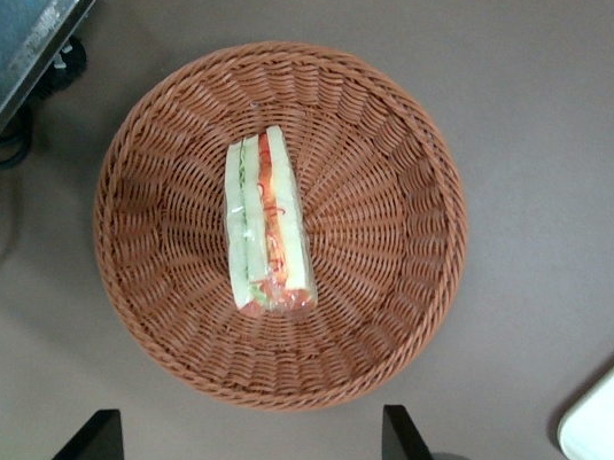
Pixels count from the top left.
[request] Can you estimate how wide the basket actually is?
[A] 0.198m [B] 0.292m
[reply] [B] 0.292m
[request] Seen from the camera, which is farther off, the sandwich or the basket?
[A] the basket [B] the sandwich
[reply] [A] the basket
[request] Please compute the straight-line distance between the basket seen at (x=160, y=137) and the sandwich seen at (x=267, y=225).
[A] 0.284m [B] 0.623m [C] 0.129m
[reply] [C] 0.129m
